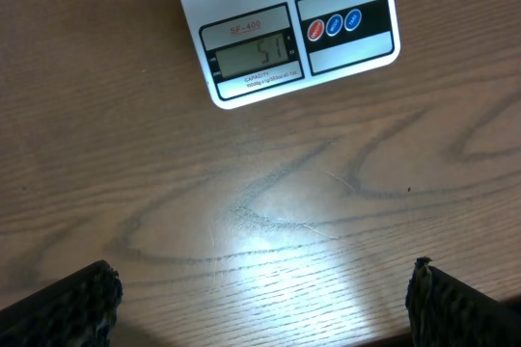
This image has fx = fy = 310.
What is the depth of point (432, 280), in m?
0.089
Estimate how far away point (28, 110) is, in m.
0.252
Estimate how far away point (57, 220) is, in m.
0.267
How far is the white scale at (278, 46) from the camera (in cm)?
23.8
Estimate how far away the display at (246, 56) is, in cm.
22.9
